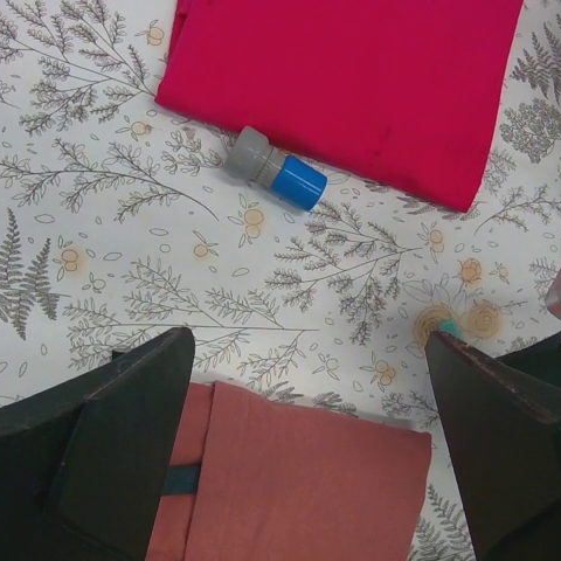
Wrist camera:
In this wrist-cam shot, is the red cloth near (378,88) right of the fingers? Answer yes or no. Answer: yes
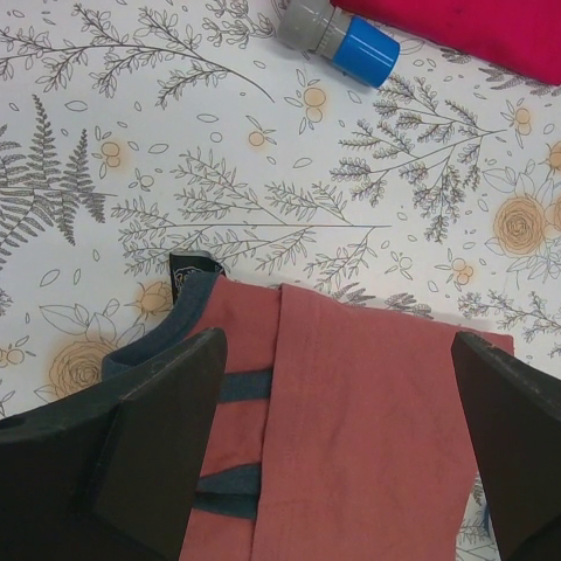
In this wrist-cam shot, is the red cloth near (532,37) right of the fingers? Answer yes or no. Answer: yes
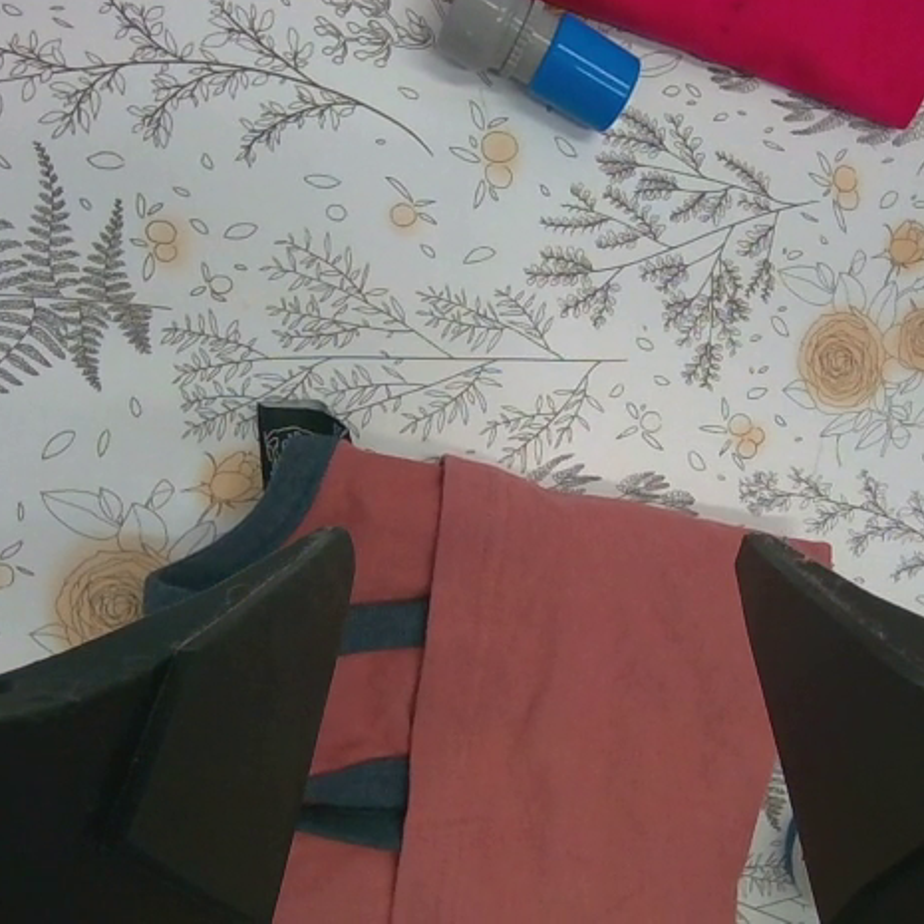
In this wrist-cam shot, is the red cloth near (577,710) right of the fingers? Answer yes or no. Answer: yes
